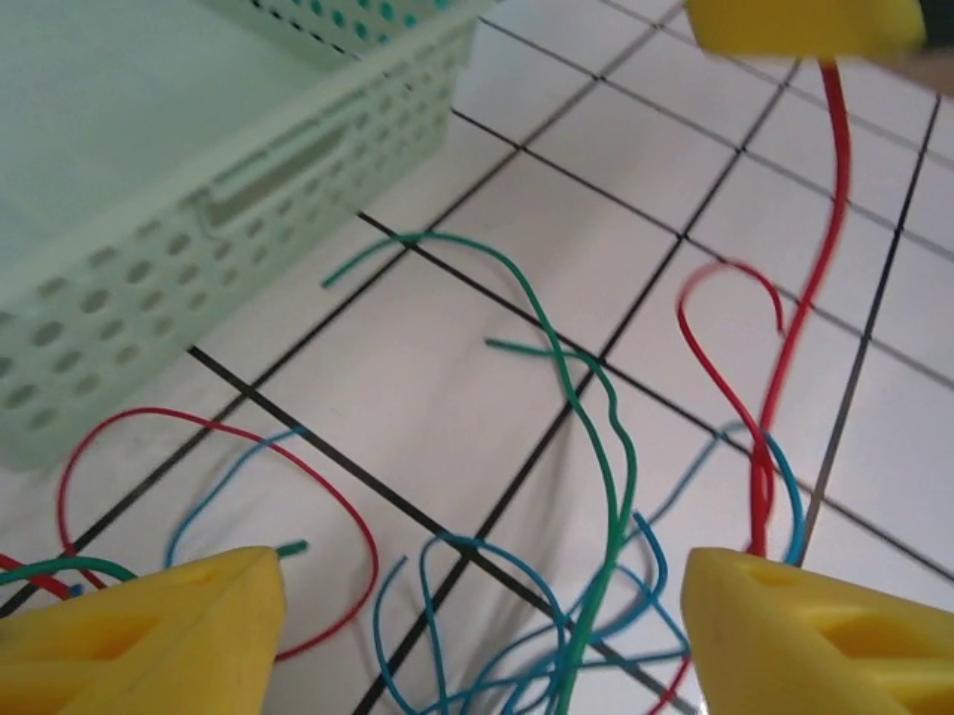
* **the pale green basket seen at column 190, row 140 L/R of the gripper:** left
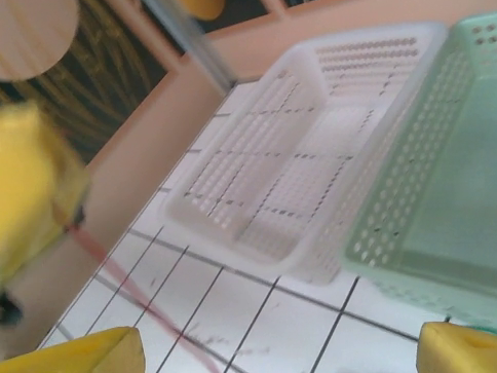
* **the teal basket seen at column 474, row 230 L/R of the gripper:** right
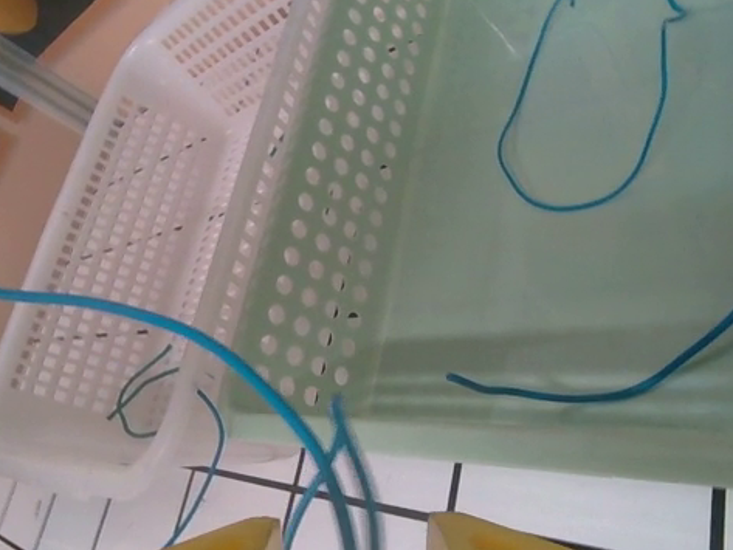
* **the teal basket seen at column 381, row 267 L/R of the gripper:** right
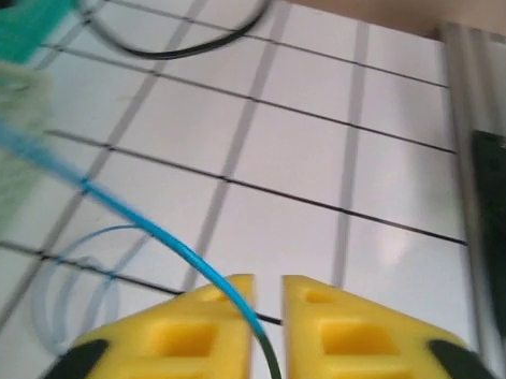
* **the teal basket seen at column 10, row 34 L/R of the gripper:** left
